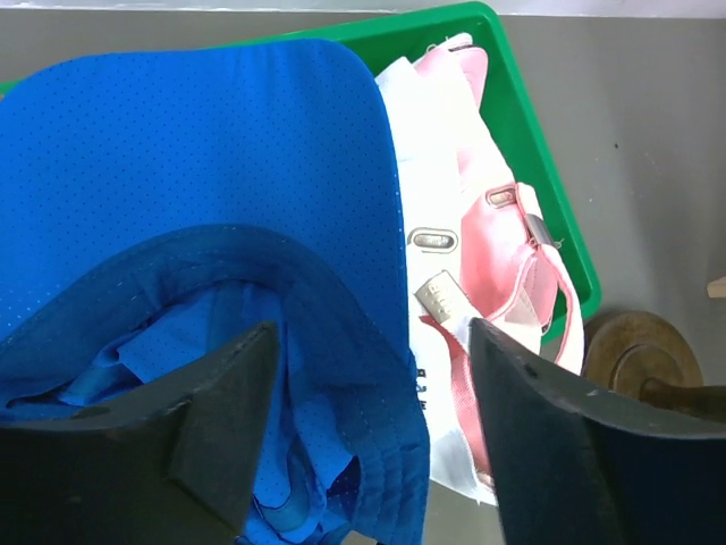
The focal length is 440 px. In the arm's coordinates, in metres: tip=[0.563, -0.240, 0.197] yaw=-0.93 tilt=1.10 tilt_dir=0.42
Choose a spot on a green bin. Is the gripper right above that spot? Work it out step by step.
Green bin: at (381, 40)
Spot straight below the gripper: (361, 331)
Gap right in the picture ≈ 0.048 m
Gap up in the picture ≈ 0.198 m
Picture right, in the arm's axes = (cos(yaw), sin(yaw)) = (cos(-0.93), sin(-0.93)) = (0.598, -0.802)
Picture up, in the arm's axes = (-sin(yaw), cos(yaw)) = (0.802, 0.598)
Move = gap right × picture right + gap up × picture up = 0.048 × (0.598, -0.802) + 0.198 × (0.802, 0.598) = (0.188, 0.080) m
Goal = tip + move = (0.563, -0.240) + (0.188, 0.080) = (0.751, -0.160) m
Length of the move = √(0.188² + 0.080²) = 0.204 m
Lined up (within 0.02 m)? 0.204 ≥ 0.02, so no
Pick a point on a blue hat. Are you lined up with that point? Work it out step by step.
Blue hat: at (197, 195)
Spot straight below the gripper: (361, 331)
Gap right in the picture ≈ -0.057 m
Gap up in the picture ≈ 0.055 m
Picture right, in the arm's axes = (cos(yaw), sin(yaw)) = (cos(-0.93), sin(-0.93)) = (0.598, -0.802)
Picture up, in the arm's axes = (-sin(yaw), cos(yaw)) = (0.802, 0.598)
Move = gap right × picture right + gap up × picture up = -0.057 × (0.598, -0.802) + 0.055 × (0.802, 0.598) = (0.010, 0.079) m
Goal = tip + move = (0.563, -0.240) + (0.010, 0.079) = (0.573, -0.161) m
Length of the move = √(0.010² + 0.079²) = 0.080 m
Lined up (within 0.02 m)? 0.080 ≥ 0.02, so no
